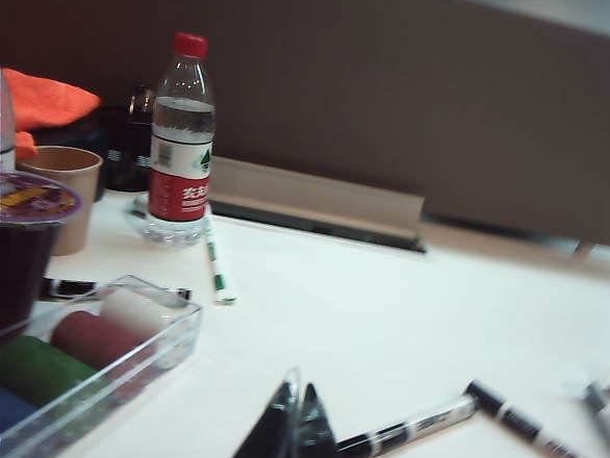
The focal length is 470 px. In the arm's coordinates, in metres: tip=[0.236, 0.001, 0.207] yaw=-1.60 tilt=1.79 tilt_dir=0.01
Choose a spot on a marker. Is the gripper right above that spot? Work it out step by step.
Marker: at (408, 429)
Where the gripper would land: below the picture
Error right in the picture ≈ 0.088 m
Error up in the picture ≈ 0.205 m
Picture right, in the arm's axes = (cos(yaw), sin(yaw)) = (cos(-1.60), sin(-1.60)) = (-0.029, -1.000)
Picture up, in the arm's axes = (-sin(yaw), cos(yaw)) = (1.000, -0.029)
Move = error right × picture right + error up × picture up = 0.088 × (-0.029, -1.000) + 0.205 × (1.000, -0.029) = (0.202, -0.094) m
New position = tip + move = (0.236, 0.001) + (0.202, -0.094) = (0.438, -0.093) m
Distance to move = √(0.202² + (-0.094)²) = 0.223 m
Lined up (within 0.02 m)? 0.223 ≥ 0.02, so no
